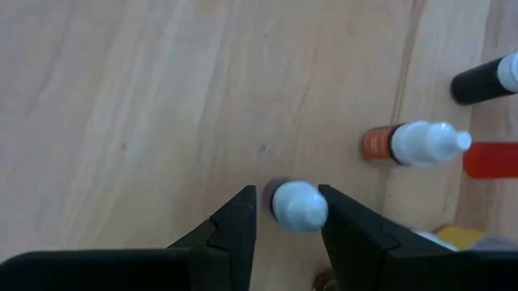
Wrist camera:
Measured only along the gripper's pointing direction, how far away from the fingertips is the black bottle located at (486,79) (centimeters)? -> 3.2 centimeters.
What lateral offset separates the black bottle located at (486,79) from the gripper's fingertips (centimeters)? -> 9.8 centimeters right.
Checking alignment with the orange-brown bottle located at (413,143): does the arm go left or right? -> Right.
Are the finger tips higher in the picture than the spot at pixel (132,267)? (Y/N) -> Y.
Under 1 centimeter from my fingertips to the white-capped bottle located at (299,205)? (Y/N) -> N.
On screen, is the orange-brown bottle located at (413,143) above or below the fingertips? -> Above.
